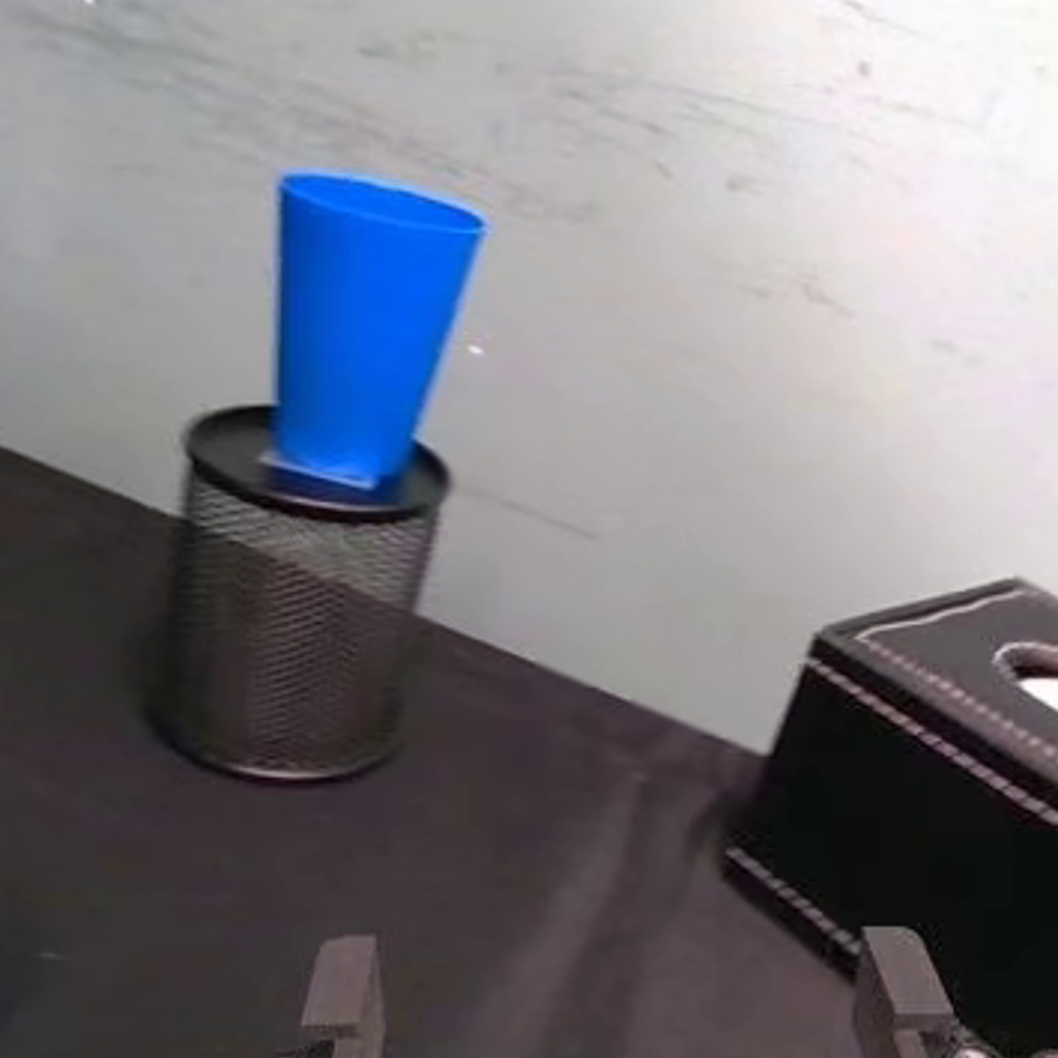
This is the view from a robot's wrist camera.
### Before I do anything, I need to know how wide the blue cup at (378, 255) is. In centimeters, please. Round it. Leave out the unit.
5

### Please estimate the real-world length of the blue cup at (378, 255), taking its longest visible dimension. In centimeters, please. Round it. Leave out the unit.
10

